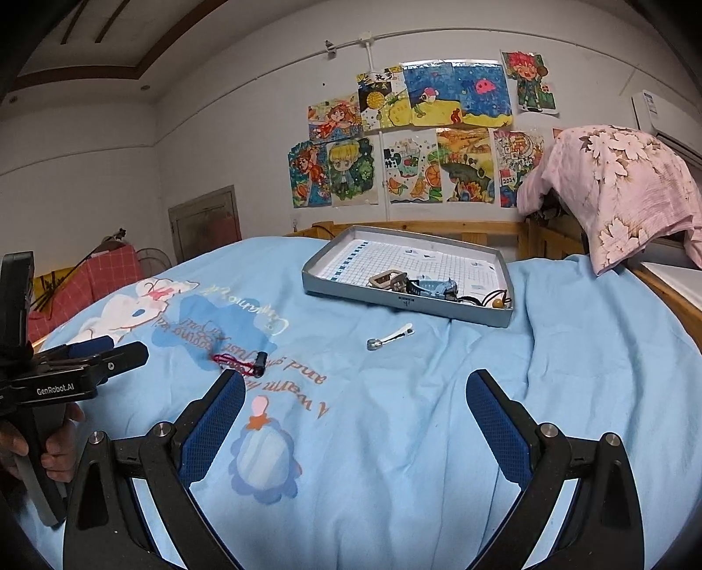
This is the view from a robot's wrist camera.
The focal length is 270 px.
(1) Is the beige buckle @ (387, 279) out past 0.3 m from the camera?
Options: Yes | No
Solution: Yes
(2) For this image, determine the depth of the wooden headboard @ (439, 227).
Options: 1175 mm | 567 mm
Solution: 1175 mm
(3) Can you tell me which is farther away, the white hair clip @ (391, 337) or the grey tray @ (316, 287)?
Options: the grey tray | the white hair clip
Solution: the grey tray
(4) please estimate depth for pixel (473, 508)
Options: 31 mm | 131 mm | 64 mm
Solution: 131 mm
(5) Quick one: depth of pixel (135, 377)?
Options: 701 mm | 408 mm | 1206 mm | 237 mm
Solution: 237 mm
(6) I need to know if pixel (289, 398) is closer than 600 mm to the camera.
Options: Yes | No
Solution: Yes
